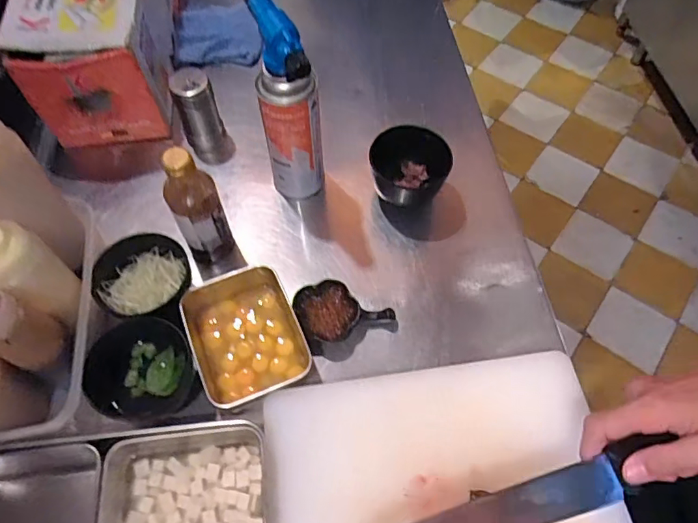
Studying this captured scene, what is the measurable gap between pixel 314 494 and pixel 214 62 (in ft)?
2.096

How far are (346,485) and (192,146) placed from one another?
19.18 inches

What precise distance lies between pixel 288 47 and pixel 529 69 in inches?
72.51

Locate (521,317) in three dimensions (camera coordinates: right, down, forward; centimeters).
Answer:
(18.9, 6.2, 55.6)

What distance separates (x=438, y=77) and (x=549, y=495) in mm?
880

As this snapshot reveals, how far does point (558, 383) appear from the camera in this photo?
48.8 cm

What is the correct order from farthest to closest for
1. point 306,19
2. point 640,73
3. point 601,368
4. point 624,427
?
point 640,73 > point 601,368 > point 306,19 > point 624,427

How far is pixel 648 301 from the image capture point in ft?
5.043

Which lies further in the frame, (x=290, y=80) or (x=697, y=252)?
(x=697, y=252)

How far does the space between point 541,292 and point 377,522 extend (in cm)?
30.9

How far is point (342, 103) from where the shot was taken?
103.0 cm

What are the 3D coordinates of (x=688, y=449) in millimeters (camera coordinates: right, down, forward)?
(243, 134, 364)

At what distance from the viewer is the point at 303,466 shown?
0.443 meters

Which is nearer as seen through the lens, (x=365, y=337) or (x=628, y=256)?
(x=365, y=337)

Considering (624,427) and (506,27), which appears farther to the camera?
(506,27)

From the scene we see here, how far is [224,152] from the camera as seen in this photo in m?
0.710

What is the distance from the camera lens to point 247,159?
69.7 centimetres

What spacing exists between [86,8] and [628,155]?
71.11 inches

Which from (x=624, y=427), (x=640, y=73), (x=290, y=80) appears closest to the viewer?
(x=624, y=427)

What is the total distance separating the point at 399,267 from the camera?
0.609m

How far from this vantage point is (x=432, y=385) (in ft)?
1.608

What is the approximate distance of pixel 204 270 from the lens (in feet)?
1.985

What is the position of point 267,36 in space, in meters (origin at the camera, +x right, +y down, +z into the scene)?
(-0.078, -0.216, 0.486)
